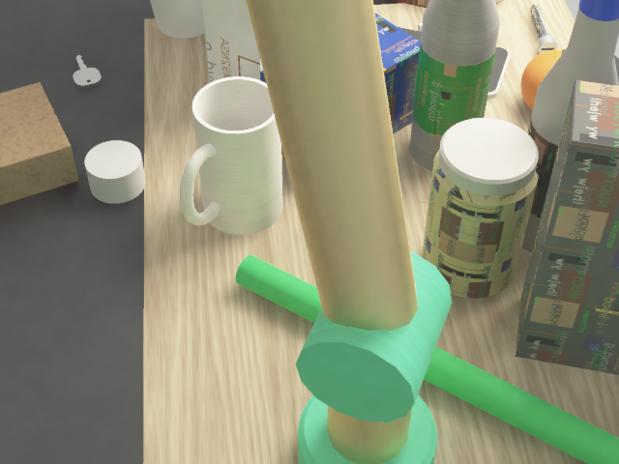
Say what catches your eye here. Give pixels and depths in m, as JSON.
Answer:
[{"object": "key", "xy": [86, 75], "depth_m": 0.949}, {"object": "cap", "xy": [115, 171], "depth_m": 0.822}]

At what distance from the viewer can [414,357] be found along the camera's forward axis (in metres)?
0.540

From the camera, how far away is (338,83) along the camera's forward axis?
16.83 inches

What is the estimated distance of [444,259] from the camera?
744 millimetres

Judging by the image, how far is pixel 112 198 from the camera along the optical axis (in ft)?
2.733

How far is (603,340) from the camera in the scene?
0.697m

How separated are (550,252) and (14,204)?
0.447 metres

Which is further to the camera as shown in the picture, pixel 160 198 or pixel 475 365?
pixel 160 198

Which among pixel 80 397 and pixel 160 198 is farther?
pixel 160 198

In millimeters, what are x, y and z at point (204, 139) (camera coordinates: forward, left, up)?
(751, 79, 69)

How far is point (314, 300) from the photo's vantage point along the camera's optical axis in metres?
0.736

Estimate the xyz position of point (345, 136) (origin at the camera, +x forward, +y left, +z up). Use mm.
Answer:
(447, -16, 42)

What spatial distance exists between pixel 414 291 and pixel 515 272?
26.9 centimetres

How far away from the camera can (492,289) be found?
75.8 cm

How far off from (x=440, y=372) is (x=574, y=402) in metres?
0.099

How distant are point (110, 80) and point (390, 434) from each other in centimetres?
49.2

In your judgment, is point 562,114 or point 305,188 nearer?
point 305,188

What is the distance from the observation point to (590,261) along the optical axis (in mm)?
644
